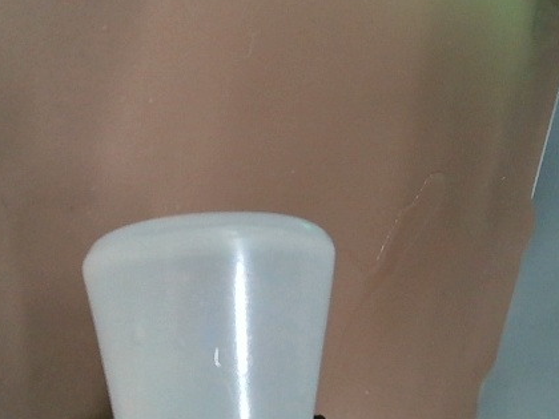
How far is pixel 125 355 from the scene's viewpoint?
0.11m

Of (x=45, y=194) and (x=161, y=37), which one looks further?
(x=161, y=37)

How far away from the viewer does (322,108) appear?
1.195 ft

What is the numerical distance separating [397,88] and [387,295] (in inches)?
7.69

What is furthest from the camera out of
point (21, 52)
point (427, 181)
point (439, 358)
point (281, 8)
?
point (439, 358)

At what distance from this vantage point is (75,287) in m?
0.26

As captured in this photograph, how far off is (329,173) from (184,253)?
11.30 inches

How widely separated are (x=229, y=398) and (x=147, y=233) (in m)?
0.04

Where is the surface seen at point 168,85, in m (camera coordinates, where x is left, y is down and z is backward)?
(0.059, -0.065, -0.275)

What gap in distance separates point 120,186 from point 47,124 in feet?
0.16

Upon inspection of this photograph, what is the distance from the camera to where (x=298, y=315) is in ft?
0.39

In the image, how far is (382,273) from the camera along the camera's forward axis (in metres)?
0.48

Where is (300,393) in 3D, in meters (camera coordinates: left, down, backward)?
(-0.005, 0.044, -0.120)

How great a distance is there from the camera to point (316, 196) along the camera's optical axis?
0.38 m

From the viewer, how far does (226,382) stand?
0.11 m

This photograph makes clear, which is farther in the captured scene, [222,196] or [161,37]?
[222,196]

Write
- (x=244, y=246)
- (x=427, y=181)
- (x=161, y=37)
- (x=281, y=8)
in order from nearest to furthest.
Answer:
(x=244, y=246) → (x=161, y=37) → (x=281, y=8) → (x=427, y=181)

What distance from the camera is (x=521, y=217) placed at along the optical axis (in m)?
0.69

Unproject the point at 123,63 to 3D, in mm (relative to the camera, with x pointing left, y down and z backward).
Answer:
(76, -71, -255)

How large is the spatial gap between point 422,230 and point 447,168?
2.60 inches

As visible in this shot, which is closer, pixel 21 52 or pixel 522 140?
pixel 21 52

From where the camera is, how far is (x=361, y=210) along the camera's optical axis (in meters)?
0.43

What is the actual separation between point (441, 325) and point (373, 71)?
0.34 meters
